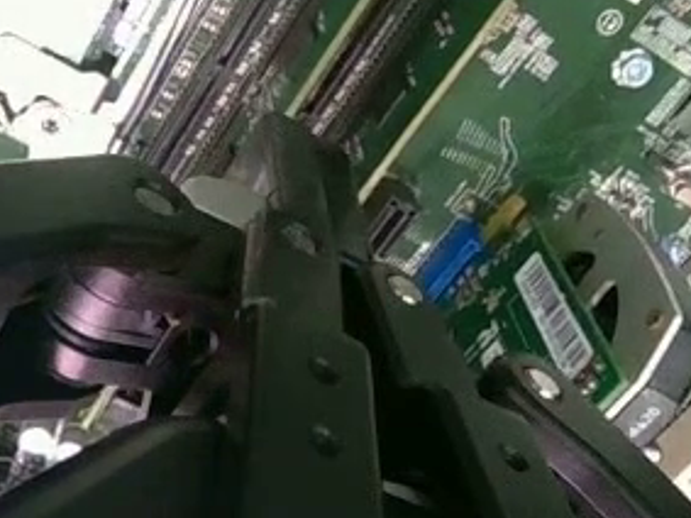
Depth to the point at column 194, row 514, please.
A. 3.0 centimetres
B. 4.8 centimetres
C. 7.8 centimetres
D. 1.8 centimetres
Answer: C
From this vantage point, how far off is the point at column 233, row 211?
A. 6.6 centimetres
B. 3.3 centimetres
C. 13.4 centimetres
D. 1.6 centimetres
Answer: C
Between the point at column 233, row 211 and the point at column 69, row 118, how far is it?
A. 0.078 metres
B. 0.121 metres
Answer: A
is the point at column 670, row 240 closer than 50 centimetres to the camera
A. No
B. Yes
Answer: B
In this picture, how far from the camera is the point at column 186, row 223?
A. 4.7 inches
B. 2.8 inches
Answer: A
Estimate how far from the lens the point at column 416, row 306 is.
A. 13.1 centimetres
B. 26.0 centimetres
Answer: A
